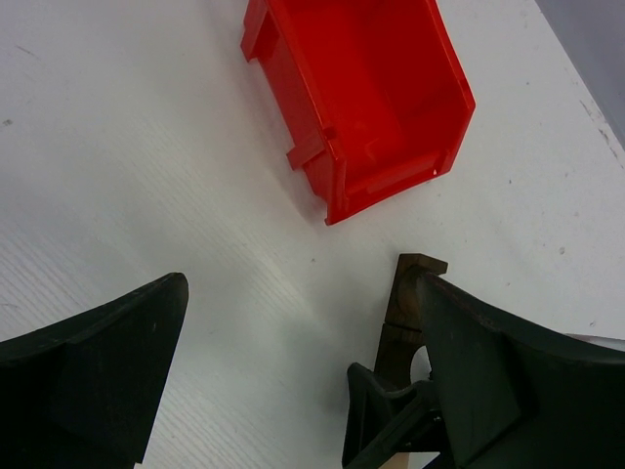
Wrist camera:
Does the end effector have to travel left to line up with the red bin near (365, 75)? Answer: No.
how far ahead of the gripper tips is the red bin near (365, 75) along its axis
Roughly is fine. Answer: 0.24 m.
